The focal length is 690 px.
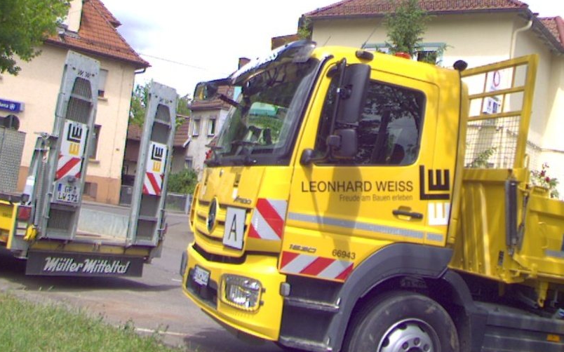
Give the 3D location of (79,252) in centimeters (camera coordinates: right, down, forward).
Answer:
(-259, 94, 900)

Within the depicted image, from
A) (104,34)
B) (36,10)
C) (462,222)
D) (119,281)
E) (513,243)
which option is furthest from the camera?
(104,34)

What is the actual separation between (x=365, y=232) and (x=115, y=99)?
3451 centimetres

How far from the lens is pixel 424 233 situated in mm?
5560

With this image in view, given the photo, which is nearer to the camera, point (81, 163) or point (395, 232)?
point (395, 232)

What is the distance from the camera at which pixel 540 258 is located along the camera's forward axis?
562cm

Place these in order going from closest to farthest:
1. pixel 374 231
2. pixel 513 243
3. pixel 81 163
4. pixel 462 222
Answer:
pixel 374 231
pixel 513 243
pixel 462 222
pixel 81 163

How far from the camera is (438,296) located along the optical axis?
5568 mm

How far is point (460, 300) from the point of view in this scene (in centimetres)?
567

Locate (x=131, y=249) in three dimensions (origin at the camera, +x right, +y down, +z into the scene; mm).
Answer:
(-2078, 974, 9671)

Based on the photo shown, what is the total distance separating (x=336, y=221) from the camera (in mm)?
5060

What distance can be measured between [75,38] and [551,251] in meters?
34.5

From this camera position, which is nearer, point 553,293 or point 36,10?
point 553,293

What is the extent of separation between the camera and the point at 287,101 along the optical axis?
23.5 feet

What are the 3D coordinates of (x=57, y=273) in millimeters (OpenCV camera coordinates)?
(-2818, 1185, 8859)

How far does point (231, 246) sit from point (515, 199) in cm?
238

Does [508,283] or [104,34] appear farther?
[104,34]

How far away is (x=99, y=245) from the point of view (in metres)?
9.20

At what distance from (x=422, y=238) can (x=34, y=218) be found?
16.7 ft

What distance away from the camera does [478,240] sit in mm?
6094

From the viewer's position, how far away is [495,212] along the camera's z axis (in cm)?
598

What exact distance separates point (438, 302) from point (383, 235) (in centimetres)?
90

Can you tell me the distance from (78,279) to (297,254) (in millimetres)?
6006
